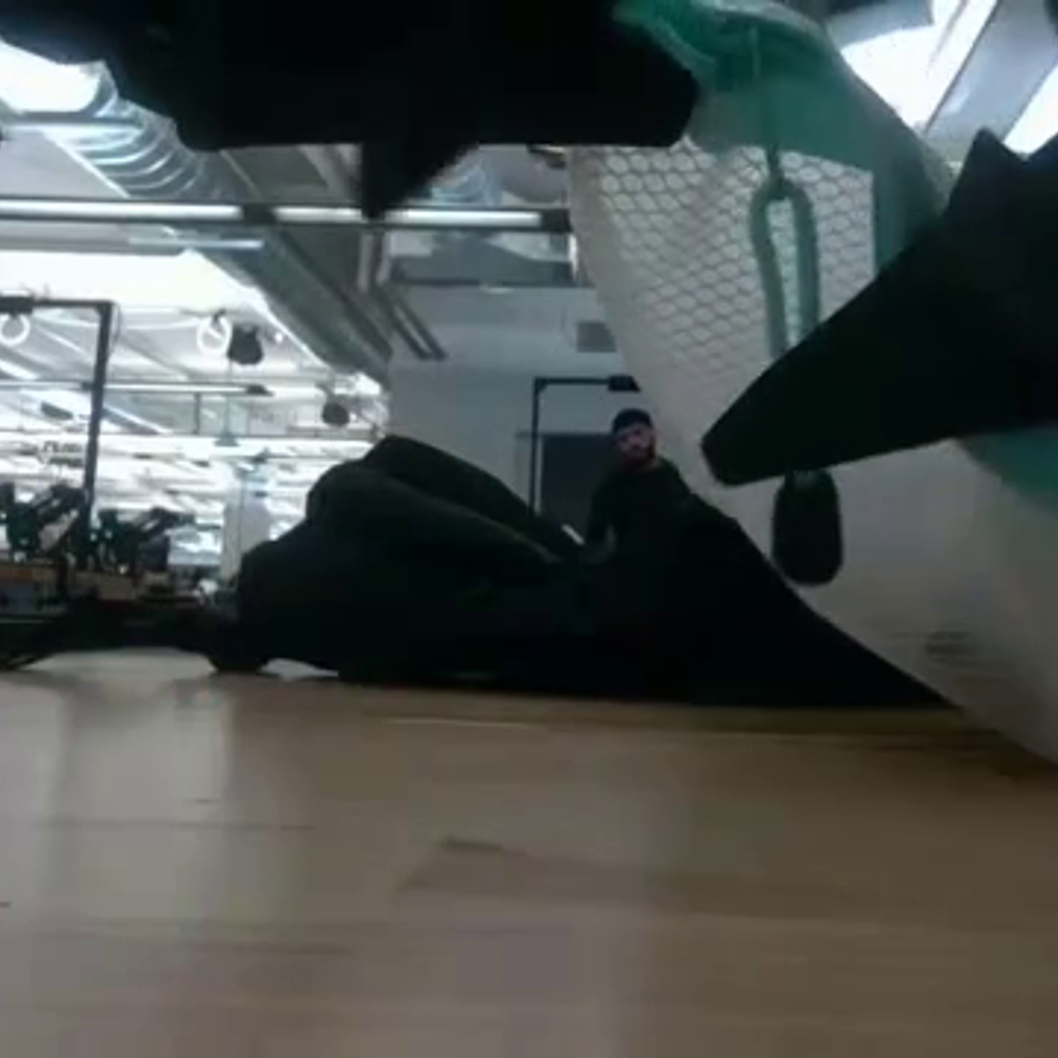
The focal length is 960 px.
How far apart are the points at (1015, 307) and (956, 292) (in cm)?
1.1
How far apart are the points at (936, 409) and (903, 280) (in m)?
0.028
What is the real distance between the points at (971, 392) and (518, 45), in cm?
7.9
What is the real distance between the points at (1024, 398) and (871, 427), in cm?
2.2
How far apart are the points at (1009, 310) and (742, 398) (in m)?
0.045
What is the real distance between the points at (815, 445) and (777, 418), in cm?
0.9
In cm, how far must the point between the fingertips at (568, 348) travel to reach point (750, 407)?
3.6
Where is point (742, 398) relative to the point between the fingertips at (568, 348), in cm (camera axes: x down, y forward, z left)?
0.5, 2.1, -2.8
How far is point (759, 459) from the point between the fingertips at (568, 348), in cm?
3.6
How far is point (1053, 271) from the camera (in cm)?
14.3
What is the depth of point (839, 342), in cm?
16.0
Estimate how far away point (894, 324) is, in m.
0.155
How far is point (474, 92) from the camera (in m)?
0.102
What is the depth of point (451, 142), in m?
0.109
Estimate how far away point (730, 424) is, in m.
0.165
